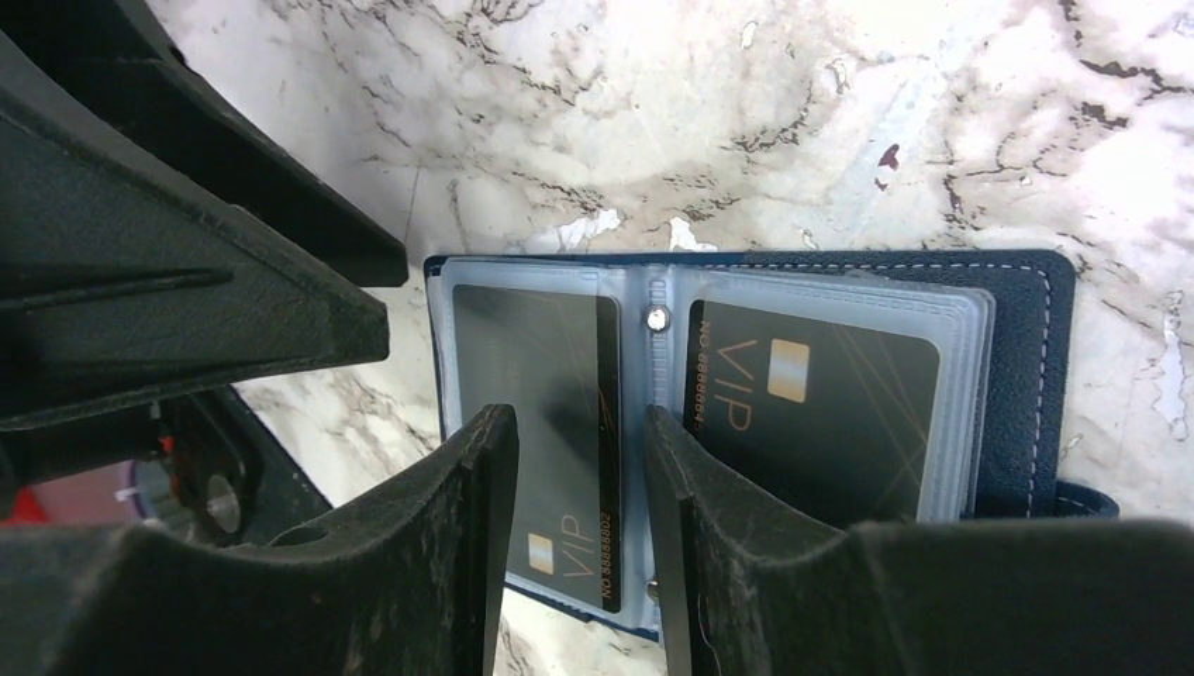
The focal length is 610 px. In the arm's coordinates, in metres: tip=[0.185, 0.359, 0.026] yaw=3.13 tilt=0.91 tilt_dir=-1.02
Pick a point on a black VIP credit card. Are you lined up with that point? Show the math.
Black VIP credit card: at (537, 338)
Going straight down, the gripper lands at: (585, 416)
Error right in the image ≈ -0.015 m
Error up in the image ≈ 0.019 m
Image right, in the arm's axes = (cos(yaw), sin(yaw)) = (cos(3.13), sin(3.13)) = (-1.000, 0.012)
Image up, in the arm's axes = (-sin(yaw), cos(yaw)) = (-0.012, -1.000)
Move = error right × image right + error up × image up = -0.015 × (-1.000, 0.012) + 0.019 × (-0.012, -1.000) = (0.015, -0.019) m
Goal = tip + move = (0.185, 0.359) + (0.015, -0.019) = (0.200, 0.340) m
Distance to move = √(0.015² + (-0.019)²) = 0.024 m
Lined up (within 0.02 m)? 0.024 ≥ 0.02, so no
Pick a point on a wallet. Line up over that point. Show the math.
Wallet: at (856, 369)
Going straight down, the gripper lands at: (585, 416)
Error right in the image ≈ 0.064 m
Error up in the image ≈ 0.020 m
Image right, in the arm's axes = (cos(yaw), sin(yaw)) = (cos(3.13), sin(3.13)) = (-1.000, 0.012)
Image up, in the arm's axes = (-sin(yaw), cos(yaw)) = (-0.012, -1.000)
Move = error right × image right + error up × image up = 0.064 × (-1.000, 0.012) + 0.020 × (-0.012, -1.000) = (-0.064, -0.019) m
Goal = tip + move = (0.185, 0.359) + (-0.064, -0.019) = (0.121, 0.340) m
Distance to move = √((-0.064)² + (-0.019)²) = 0.067 m
Lined up to begin with (within 0.02 m)? 0.067 ≥ 0.02, so no
